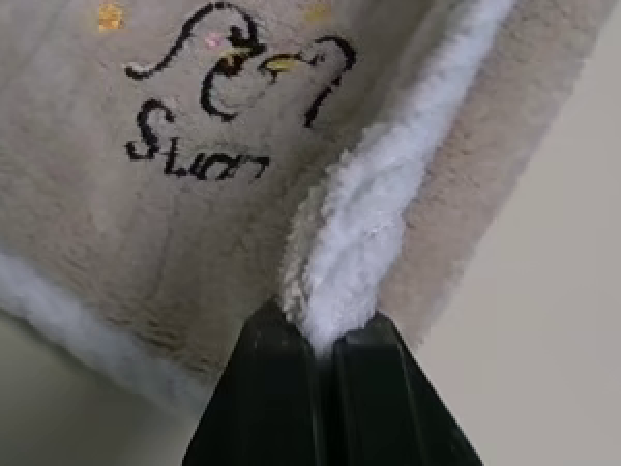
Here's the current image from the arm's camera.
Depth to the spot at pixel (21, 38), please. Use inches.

Around 6.9 in.

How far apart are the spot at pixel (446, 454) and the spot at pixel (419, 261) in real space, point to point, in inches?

Around 4.0 in.

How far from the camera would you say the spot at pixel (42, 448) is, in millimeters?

That's 165 mm.

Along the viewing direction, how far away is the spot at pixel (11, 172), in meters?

Looks like 0.160 m.

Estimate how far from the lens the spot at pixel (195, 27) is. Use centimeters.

The spot at pixel (195, 27) sits about 18.1 cm away.

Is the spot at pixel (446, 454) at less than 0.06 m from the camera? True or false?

False.

